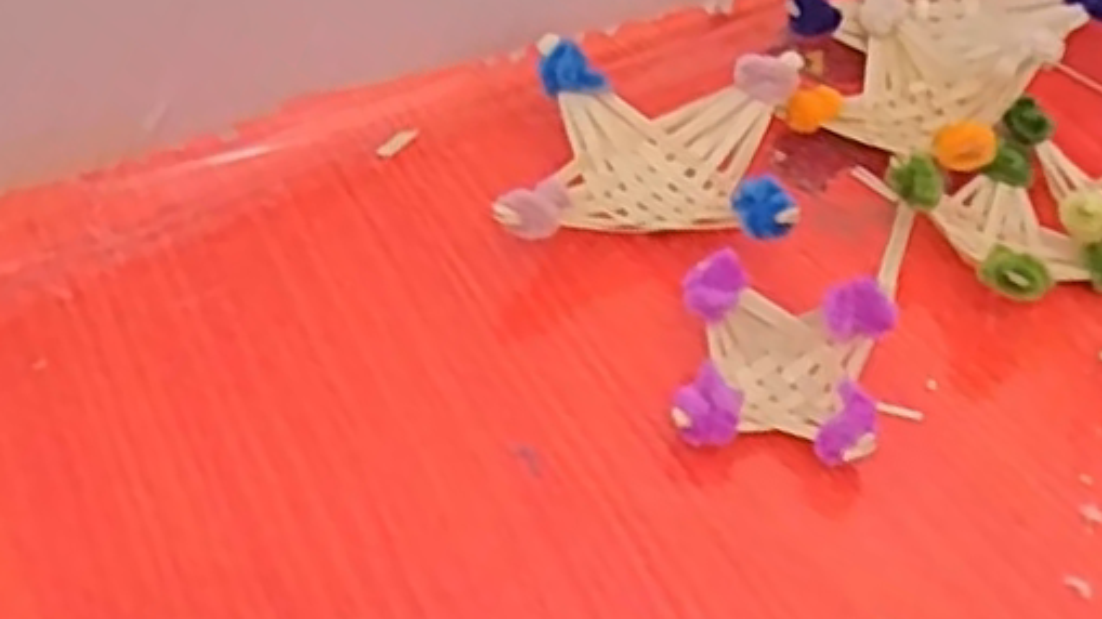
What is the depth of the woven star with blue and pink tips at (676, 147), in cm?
39.9
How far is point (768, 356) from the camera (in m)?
0.332
